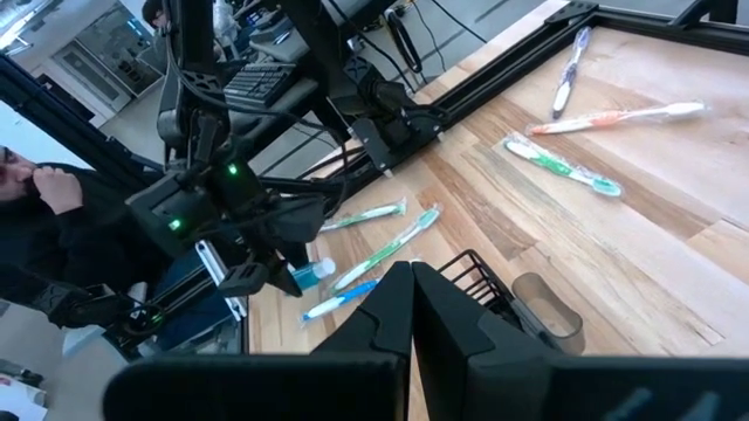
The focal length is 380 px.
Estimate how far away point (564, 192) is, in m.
0.442
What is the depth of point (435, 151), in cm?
62.2
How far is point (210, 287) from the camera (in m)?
0.682
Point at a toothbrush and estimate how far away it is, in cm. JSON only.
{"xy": [430, 215], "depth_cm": 52.4}
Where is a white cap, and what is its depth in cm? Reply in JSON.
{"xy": [323, 268], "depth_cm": 54.6}
